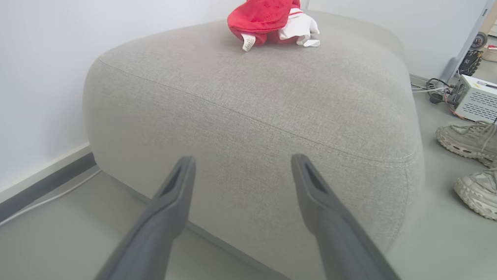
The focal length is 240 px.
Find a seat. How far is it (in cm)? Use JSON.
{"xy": [252, 94], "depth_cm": 31.3}
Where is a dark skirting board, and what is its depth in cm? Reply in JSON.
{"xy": [9, 205], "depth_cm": 49.0}
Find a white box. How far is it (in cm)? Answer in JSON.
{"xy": [481, 100], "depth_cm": 109.7}
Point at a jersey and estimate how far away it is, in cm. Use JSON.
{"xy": [267, 1], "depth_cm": 38.9}
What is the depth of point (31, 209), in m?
0.500
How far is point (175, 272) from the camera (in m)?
0.450
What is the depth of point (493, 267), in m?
0.526
